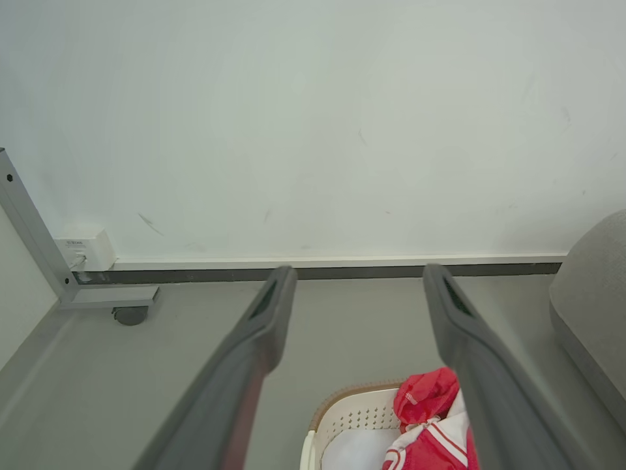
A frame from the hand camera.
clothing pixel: x=426, y=412
